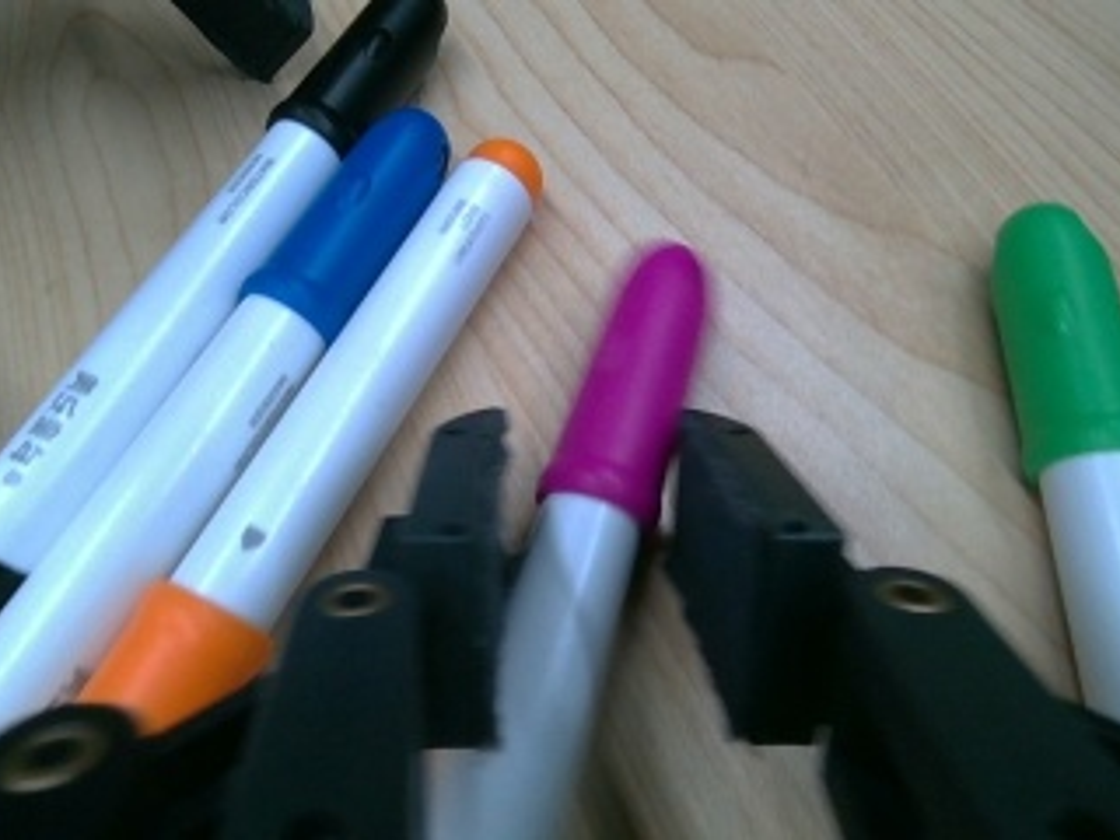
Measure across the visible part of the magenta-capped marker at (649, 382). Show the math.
Physical size ≈ 1.2 cm
Endpoints: (589, 363), (683, 393)
Apparent size = √((683 − 589)² + (393 − 363)²) = 99 px
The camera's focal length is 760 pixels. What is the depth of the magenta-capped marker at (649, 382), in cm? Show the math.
Depth = focal length × physical size / apparent size = 760 × 1.2 / 99 = 9.2 cm
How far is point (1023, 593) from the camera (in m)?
0.107
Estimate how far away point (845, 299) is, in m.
0.131
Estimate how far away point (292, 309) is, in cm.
11.1
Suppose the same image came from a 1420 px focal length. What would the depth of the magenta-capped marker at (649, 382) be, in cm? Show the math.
Depth = focal length × physical size / apparent size = 1420 × 1.2 / 99 = 17.2 cm
